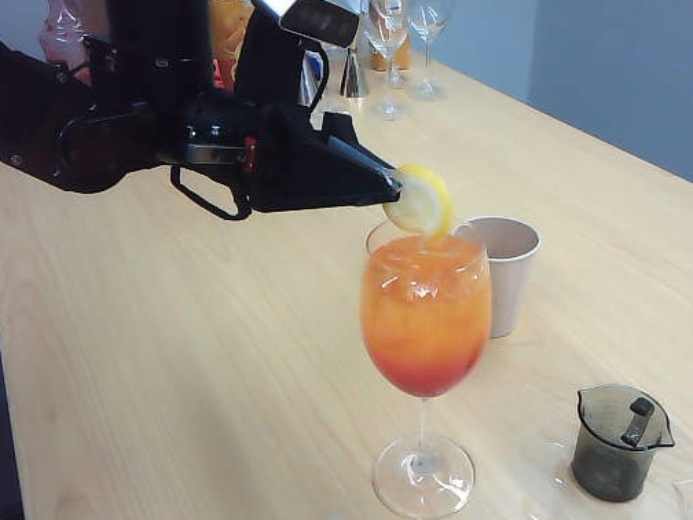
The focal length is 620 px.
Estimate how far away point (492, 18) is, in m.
2.103
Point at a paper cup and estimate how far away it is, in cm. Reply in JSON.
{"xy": [512, 241], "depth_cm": 57.0}
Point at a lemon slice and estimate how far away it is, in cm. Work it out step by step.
Location: (424, 207)
Endpoints: (411, 232), (432, 170)
Size in the image = sqrt((432 - 411)**2 + (232 - 170)**2) = 65 px
Physical size ~ 3.7 cm
Distance from the camera = focal length * physical size / size in the image = 620 * 3.7 / 65 = 35.3 cm
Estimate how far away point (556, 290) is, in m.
0.633
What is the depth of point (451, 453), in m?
0.468
